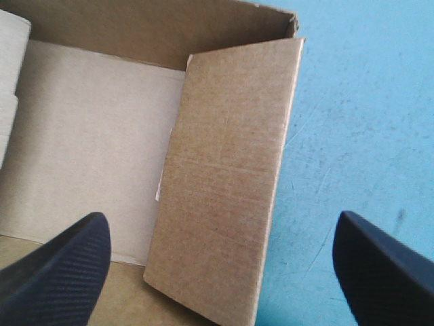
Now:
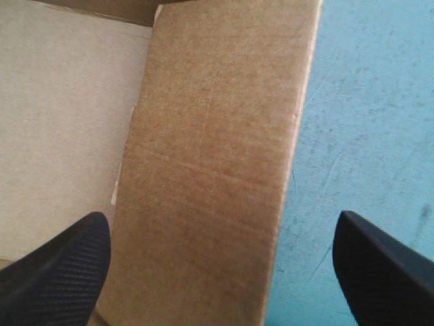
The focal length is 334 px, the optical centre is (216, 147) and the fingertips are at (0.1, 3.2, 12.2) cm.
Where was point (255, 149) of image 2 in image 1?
[257, 148]
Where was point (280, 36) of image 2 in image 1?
[274, 72]
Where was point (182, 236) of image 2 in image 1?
[208, 213]
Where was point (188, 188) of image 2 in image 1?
[212, 180]
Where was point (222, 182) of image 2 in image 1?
[235, 173]
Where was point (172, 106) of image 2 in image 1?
[200, 125]
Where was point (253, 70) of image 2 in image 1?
[257, 96]
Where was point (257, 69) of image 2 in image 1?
[259, 95]
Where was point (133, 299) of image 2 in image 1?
[173, 264]
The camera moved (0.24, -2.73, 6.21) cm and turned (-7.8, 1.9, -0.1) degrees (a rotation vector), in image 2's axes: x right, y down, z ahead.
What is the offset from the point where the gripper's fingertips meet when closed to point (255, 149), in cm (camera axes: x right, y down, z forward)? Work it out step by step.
Same point in image 1: (257, 148)
Lens distortion: small
With the camera's turn undone = (257, 148) rotated by (7.8, -1.9, 0.1) degrees = (246, 102)
Disparity in y = 102 − 149 = -47 px
Pixels from centre = 102 − 147 = -45 px
Depth = (focal length × move down − pixels from centre × move ahead) / disparity = (334 × (-2.73) − (-45) × 6.21) / (-47) = (-911.82 − (-279.45)) / (-47) = -632.37 / (-47) = 13.5 cm
Right of the camera = (x − centre x) × depth / focal length = (255 − 216) × 13.5 / 334 = 1.6 cm
Down from the camera = (y − centre y) × depth / focal length = (149 − 147) × 13.5 / 334 = 0.1 cm
Offset = (right, down, depth) − fingertips = (1.6, 0.1, 13.5) − (0.1, 3.2, 12.2) = (1.5, -3.1, 1.3) cm
Would closing now pinch that exact spot? no
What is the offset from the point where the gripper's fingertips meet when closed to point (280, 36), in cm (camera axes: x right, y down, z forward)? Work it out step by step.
Same point in image 1: (274, 72)
Lens distortion: small
With the camera's turn undone = (274, 72) rotated by (7.8, -1.9, 0.1) degrees = (265, 23)
Disparity in x = 265 − 280 = -15 px
Pixels from centre = 265 − 216 = 49 px
Depth = (focal length × move right − pixels from centre × move ahead) / disparity = (334 × 0.24 − 49 × 6.21) / (-15) = (80.16 − 304.29) / (-15) = -224.13 / (-15) = 14.9 cm
Right of the camera = (x − centre x) × depth / focal length = (280 − 216) × 14.9 / 334 = 2.9 cm
Down from the camera = (y − centre y) × depth / focal length = (36 − 147) × 14.9 / 334 = -5.0 cm
Offset = (right, down, depth) − fingertips = (2.9, -5.0, 14.9) − (0.1, 3.2, 12.2) = (2.8, -8.2, 2.7) cm
Would closing now pinch that exact spot? no
